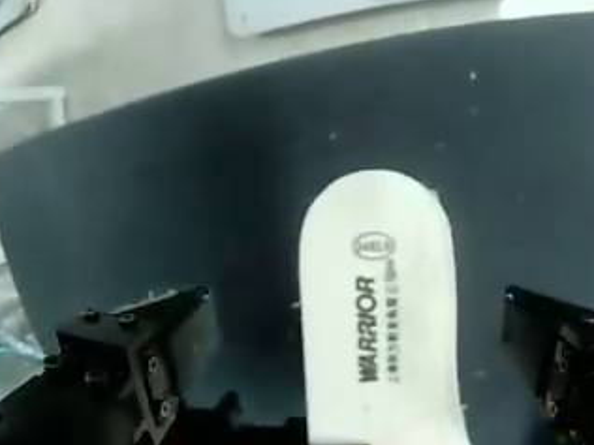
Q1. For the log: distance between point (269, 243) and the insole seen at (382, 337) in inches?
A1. roughly 8.2 inches

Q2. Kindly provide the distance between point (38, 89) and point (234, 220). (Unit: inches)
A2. Roughly 50.9 inches.

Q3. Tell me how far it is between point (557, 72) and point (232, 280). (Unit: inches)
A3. Approximately 13.8 inches.

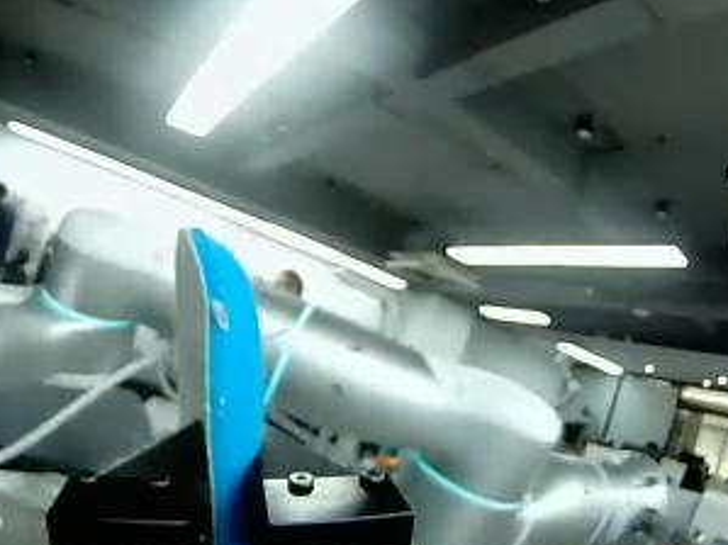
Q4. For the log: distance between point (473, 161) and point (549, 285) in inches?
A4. roughly 83.7 inches

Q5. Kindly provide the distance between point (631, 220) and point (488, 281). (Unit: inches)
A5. Roughly 79.1 inches.

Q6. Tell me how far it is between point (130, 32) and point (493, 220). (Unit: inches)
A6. Approximately 132.7 inches.

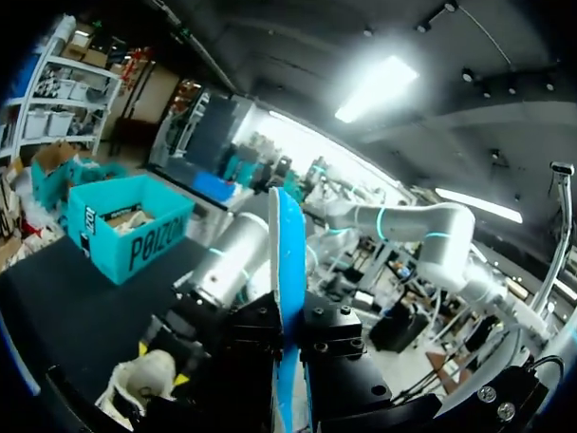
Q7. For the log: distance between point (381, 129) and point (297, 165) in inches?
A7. roughly 84.2 inches

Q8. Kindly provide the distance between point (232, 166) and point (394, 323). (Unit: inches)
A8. Roughly 94.7 inches.

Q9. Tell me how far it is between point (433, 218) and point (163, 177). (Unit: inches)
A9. Approximately 69.4 inches.

